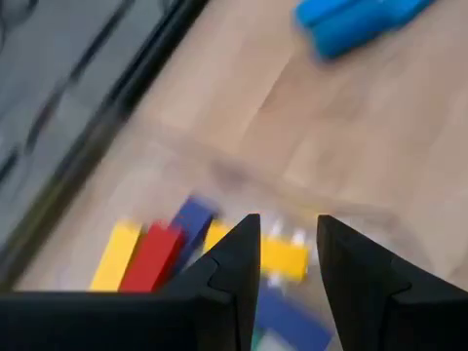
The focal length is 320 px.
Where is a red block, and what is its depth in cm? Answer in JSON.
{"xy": [161, 244], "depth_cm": 22.3}
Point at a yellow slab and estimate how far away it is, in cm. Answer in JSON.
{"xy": [126, 232], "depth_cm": 24.6}
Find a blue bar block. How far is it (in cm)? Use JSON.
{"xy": [282, 317], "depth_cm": 20.6}
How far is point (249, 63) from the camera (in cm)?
29.4
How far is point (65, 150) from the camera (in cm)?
28.4
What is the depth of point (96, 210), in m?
0.277
